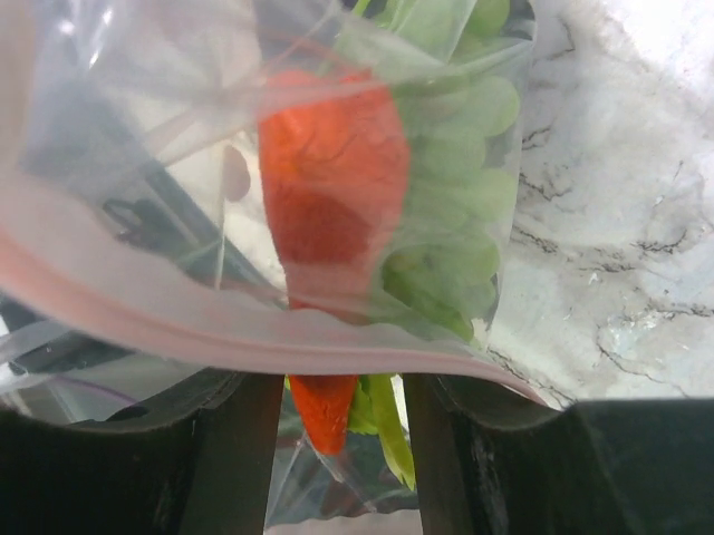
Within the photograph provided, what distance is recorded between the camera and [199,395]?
8.4cm

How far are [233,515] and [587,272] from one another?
201 millimetres

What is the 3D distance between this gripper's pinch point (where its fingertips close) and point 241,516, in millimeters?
70

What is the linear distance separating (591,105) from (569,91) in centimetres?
1.2

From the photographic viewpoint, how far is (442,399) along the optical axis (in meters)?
0.08

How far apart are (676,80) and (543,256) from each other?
9.5 cm

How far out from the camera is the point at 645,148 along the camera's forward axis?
19.2cm

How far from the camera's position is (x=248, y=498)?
0.308ft

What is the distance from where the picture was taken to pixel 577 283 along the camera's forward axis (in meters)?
0.22

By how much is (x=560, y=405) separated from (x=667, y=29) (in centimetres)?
18.9

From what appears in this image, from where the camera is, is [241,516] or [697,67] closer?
[241,516]

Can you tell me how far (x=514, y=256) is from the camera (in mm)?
240

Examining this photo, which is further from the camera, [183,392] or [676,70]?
[676,70]

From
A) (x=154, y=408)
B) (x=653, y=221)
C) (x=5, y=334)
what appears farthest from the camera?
(x=5, y=334)

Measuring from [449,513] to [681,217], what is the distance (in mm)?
189

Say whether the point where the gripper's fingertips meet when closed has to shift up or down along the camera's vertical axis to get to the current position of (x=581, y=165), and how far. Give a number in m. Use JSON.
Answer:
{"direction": "up", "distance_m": 0.070}

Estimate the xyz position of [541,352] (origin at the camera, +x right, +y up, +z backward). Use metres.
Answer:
(0.102, -0.047, -0.245)

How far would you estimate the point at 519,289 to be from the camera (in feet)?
0.80

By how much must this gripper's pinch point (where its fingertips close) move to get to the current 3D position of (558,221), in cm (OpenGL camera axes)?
(10.7, 4.4, -7.3)

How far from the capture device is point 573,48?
198 mm

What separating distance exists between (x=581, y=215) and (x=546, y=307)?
5.3cm

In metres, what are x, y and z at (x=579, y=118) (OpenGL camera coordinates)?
(0.103, 0.071, -0.204)

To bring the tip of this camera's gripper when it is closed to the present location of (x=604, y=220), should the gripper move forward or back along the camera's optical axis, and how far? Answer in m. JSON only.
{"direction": "forward", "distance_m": 0.060}

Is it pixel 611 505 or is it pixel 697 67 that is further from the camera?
pixel 697 67

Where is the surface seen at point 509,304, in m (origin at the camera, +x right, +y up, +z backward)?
(0.085, -0.020, -0.249)

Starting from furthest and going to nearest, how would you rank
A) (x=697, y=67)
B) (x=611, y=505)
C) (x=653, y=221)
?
1. (x=653, y=221)
2. (x=697, y=67)
3. (x=611, y=505)

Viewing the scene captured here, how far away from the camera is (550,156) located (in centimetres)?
21.6
